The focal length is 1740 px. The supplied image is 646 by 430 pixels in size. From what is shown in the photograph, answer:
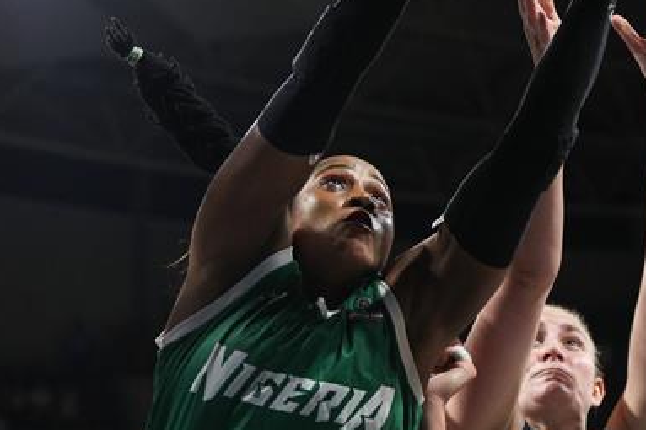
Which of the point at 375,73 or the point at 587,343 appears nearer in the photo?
the point at 587,343

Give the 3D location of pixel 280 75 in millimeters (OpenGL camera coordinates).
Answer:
(-465, 1549, -19403)

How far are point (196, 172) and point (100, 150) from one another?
3.98 feet

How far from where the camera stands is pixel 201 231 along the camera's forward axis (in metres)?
2.99

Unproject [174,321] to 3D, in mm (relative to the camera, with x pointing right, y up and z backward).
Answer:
(-259, -185, -3043)

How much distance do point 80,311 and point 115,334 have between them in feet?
2.62

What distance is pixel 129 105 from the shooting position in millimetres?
20413

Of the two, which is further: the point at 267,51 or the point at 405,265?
the point at 267,51

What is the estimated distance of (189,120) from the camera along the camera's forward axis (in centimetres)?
356

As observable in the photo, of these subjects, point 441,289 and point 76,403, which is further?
point 76,403

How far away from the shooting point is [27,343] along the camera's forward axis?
70.4 ft

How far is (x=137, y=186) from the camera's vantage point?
22.5 meters

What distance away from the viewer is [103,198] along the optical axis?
2227 centimetres

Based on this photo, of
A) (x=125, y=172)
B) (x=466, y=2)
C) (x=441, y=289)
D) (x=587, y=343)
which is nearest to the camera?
(x=441, y=289)

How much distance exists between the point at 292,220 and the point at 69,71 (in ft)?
55.8

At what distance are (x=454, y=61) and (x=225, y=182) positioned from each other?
1727 cm

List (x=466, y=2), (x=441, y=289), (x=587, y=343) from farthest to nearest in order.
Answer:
1. (x=466, y=2)
2. (x=587, y=343)
3. (x=441, y=289)

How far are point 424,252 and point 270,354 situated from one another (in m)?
0.38

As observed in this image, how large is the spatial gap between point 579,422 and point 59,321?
59.7ft

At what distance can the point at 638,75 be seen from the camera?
65.7 feet

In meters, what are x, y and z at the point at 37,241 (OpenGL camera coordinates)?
(-3.53, -0.34, -21.69)

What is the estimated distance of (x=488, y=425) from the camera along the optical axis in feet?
12.6

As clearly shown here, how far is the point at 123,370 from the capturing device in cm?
2043
